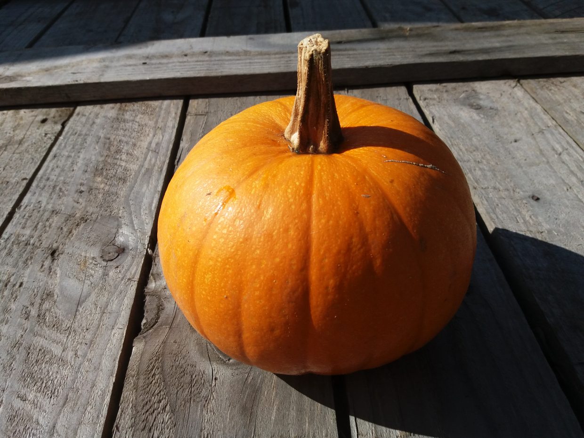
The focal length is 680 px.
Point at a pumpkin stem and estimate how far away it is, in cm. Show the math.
Pixel: (314, 101)
Edges: (314, 34), (314, 152)
Size in the image = 152 − 34 = 118 px
Physical size ≈ 7.9 cm
Depth = focal length × physical size ÷ size in the image = 680 × 7.9 ÷ 118 = 45.5 cm
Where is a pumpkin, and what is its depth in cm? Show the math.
Pixel: (319, 230)
Edges: (160, 239), (473, 223)
Size in the image = √((473 − 160)² + (239 − 223)²) = 313 px
Physical size ≈ 20.1 cm
Depth = focal length × physical size ÷ size in the image = 680 × 20.1 ÷ 313 = 43.7 cm
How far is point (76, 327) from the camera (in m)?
0.523
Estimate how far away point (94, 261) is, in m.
0.583
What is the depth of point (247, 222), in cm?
42.6
